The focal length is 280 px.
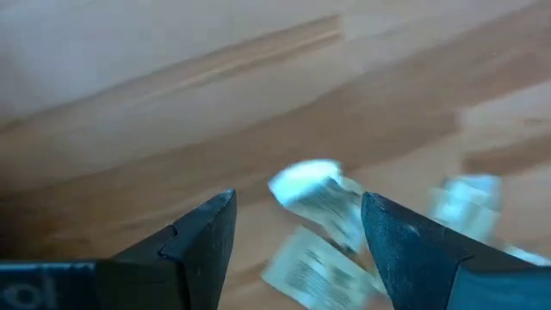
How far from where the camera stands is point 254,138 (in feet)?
0.392

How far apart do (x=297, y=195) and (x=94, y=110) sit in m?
0.090

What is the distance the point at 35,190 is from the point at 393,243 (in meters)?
0.139

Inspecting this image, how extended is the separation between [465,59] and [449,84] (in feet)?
0.039

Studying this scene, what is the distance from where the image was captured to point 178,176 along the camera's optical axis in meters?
0.120

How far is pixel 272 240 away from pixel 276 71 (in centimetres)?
7.9

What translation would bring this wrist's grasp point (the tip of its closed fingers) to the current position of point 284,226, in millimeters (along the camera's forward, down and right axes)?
(24, 14, -7)

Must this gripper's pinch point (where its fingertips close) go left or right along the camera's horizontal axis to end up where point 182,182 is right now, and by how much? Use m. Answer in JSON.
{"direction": "left", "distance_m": 0.052}

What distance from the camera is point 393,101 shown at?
0.402 feet

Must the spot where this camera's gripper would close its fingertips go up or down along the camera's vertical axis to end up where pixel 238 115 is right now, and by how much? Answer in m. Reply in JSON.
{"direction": "up", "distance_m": 0.037}

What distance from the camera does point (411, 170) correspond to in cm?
13.4

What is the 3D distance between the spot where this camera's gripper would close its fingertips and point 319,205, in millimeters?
25

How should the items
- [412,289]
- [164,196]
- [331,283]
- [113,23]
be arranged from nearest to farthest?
[412,289] < [113,23] < [164,196] < [331,283]

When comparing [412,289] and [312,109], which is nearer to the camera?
[412,289]

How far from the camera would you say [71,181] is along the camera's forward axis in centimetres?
11.5

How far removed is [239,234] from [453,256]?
92mm

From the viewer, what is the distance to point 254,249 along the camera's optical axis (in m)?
0.136

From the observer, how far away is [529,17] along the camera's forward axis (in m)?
0.119

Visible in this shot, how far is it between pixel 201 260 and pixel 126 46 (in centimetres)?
8.3

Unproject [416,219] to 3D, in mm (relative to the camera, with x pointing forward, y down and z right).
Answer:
(81, 18, 41)

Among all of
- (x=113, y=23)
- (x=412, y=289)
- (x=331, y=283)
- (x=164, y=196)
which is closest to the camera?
(x=412, y=289)

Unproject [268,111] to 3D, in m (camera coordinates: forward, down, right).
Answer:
(0.117, -0.019, -0.004)

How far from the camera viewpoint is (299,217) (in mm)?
134

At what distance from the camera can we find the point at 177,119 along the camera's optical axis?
113mm

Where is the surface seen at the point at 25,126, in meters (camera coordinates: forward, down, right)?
(0.106, -0.012, -0.097)

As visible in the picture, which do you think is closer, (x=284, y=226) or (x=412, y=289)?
(x=412, y=289)
